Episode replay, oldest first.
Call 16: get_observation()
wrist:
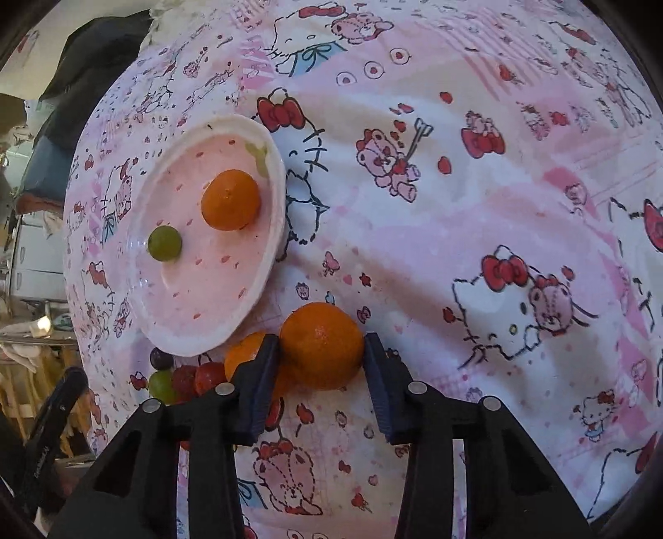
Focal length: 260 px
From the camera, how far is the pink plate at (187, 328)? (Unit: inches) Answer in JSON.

{"answer_in": 7}

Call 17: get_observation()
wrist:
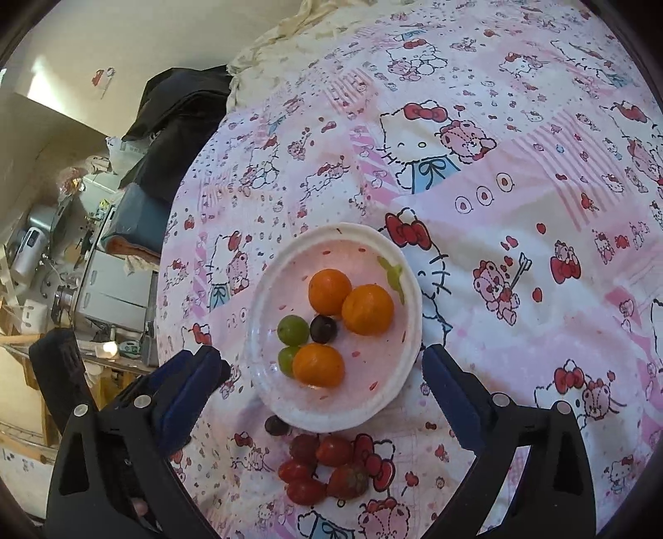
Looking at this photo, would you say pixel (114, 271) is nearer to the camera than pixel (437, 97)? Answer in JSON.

{"answer": false}

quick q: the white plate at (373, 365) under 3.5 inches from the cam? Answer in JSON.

{"answer": false}

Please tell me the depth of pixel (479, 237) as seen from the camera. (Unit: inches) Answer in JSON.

{"answer_in": 7}

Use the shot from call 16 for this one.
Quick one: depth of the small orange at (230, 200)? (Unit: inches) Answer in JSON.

{"answer_in": 6}

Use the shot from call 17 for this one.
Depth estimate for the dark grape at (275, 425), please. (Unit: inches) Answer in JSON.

{"answer_in": 9}

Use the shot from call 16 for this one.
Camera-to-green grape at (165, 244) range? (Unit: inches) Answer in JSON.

{"answer_in": 8}

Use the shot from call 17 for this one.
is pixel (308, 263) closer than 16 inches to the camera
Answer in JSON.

{"answer": true}

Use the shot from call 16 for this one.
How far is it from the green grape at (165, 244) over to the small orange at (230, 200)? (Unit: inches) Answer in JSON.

{"answer_in": 4}

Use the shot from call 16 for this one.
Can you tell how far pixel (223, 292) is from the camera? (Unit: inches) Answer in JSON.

{"answer_in": 7}

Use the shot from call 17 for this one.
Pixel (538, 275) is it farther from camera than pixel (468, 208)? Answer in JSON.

{"answer": false}

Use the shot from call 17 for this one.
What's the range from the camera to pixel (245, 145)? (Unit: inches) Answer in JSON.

{"answer_in": 20}

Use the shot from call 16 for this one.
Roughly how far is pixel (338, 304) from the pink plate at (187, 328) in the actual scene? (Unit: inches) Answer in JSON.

{"answer_in": 5}

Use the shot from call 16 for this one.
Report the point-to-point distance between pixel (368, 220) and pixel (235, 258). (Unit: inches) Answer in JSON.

{"answer_in": 4}

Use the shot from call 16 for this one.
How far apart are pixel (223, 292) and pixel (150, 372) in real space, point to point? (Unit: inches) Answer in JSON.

{"answer_in": 6}

